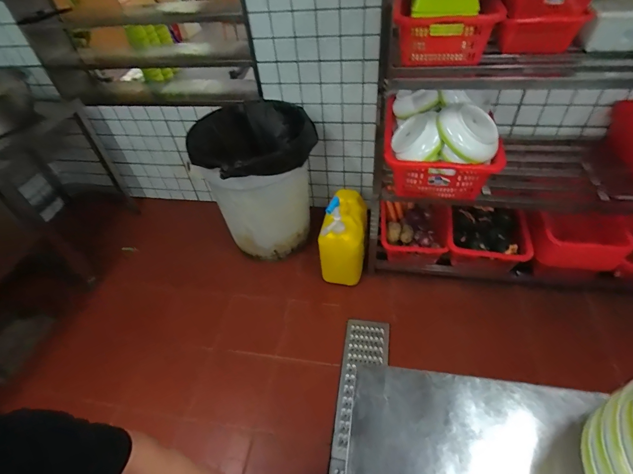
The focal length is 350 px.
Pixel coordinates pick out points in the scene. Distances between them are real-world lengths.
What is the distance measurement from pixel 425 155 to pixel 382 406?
2.921 ft

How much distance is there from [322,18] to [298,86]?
0.295 metres

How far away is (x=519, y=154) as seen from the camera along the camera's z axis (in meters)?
1.664

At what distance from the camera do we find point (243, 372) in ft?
5.092

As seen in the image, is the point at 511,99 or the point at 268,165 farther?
the point at 511,99

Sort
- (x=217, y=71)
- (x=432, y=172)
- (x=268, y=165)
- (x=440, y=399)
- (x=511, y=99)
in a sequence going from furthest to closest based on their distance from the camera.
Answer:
1. (x=217, y=71)
2. (x=511, y=99)
3. (x=268, y=165)
4. (x=432, y=172)
5. (x=440, y=399)

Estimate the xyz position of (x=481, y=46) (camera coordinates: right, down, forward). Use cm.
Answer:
(50.4, -58.3, 106.9)

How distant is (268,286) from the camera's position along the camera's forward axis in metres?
1.807

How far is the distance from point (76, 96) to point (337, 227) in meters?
1.298

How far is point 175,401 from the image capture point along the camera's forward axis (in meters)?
1.523

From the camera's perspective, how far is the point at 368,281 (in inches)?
66.39

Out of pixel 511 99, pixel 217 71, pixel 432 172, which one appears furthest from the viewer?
pixel 217 71

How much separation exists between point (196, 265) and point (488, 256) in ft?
4.924

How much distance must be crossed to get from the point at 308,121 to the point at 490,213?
107.4 cm

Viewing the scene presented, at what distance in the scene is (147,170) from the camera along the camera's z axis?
1.997 metres

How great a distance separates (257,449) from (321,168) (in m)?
1.337

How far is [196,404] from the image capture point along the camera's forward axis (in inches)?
58.37

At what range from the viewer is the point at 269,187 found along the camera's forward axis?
1.491m

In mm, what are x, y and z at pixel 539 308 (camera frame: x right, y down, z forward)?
(1089, 346, 1707)

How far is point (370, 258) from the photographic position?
176.4cm

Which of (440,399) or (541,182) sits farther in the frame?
(541,182)

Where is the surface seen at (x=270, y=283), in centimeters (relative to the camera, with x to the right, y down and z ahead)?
(-23.7, 24.0, 181.1)
